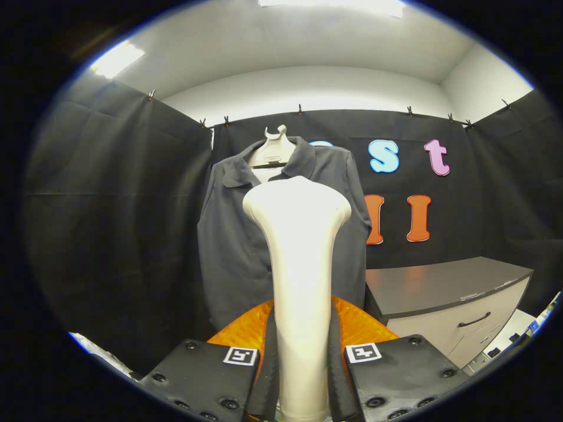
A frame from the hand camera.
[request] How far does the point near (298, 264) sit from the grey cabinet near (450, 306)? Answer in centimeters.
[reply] approximately 41.2 cm
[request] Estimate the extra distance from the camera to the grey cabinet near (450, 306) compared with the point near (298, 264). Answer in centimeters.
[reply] approximately 12.6 cm
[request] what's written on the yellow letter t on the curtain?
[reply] the letter t on the curtain is actually pink or purple, not yellow, and there's no writing to be seen on it.
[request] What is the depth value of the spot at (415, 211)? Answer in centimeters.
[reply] approximately 100.9 cm
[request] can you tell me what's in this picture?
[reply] a gripper holds a white object with a flared end in front of a dark collared shirt on a hanger, with black curtains, colourful letters and a cabinet behind.
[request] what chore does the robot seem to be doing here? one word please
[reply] steaming
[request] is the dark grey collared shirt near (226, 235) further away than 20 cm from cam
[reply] yes
